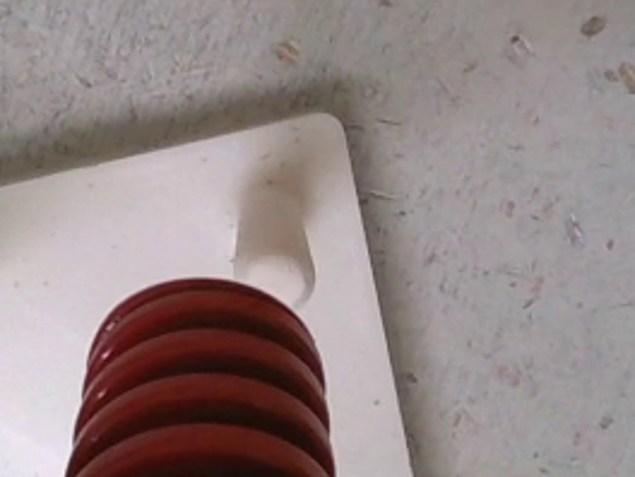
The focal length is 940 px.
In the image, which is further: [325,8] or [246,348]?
[325,8]

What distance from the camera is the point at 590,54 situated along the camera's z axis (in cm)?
22.3

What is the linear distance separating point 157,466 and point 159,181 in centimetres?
13.6

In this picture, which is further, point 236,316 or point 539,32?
point 539,32

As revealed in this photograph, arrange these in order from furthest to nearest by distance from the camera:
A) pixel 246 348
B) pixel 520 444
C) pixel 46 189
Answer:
pixel 520 444 → pixel 46 189 → pixel 246 348

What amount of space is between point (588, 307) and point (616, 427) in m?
0.032

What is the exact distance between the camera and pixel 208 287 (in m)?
0.112

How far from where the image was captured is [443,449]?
0.790ft

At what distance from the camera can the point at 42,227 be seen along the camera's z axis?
0.711 feet

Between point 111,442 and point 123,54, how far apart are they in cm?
13.6

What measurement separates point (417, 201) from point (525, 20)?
0.047 m

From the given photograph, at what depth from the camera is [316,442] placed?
0.101 meters

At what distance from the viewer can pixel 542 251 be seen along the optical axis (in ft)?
0.762

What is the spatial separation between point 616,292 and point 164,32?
124mm

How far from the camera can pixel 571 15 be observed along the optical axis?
221mm

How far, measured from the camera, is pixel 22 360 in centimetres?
22.6

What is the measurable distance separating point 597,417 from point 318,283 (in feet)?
0.262

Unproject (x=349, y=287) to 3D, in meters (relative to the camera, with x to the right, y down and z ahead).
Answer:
(0.007, 0.011, 0.217)

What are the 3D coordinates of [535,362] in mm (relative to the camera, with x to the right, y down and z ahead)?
(52, 30, 238)

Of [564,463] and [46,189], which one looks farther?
[564,463]

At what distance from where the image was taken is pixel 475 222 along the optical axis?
22.9 cm

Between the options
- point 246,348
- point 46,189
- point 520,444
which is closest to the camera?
point 246,348

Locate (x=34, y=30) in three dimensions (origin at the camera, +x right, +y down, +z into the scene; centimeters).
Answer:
(-6.6, -4.9, 21.1)
